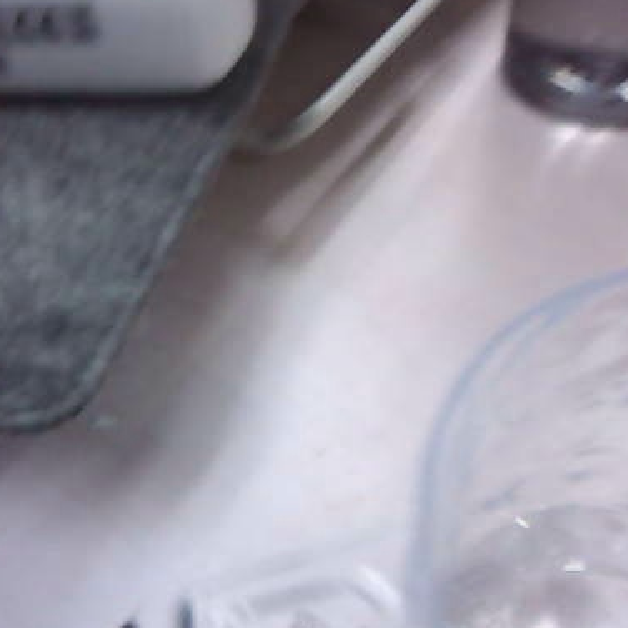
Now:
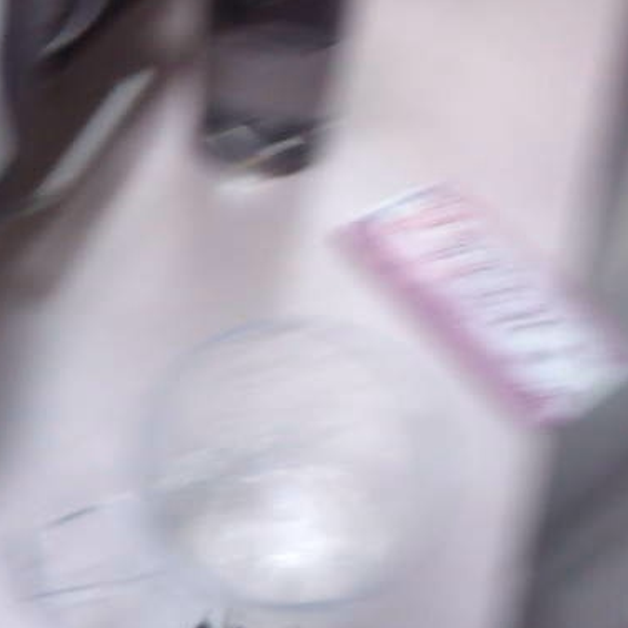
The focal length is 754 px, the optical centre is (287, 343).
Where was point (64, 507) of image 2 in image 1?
[278, 549]
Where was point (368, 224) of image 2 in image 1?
out of view
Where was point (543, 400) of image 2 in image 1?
out of view
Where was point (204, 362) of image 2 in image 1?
[504, 370]
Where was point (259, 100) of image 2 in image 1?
[623, 8]
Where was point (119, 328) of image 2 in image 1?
[385, 310]
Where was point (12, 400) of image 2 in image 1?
[232, 387]
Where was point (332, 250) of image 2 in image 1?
out of view
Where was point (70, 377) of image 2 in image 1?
[312, 366]
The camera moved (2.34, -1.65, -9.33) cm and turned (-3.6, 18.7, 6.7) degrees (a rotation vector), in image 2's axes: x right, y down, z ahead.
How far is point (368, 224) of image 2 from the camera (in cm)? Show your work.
In image 1: out of view, so can't triangulate
Estimated depth ≈ 35.2 cm
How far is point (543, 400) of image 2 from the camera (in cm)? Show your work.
In image 1: out of view, so can't triangulate
Estimated depth ≈ 31.1 cm
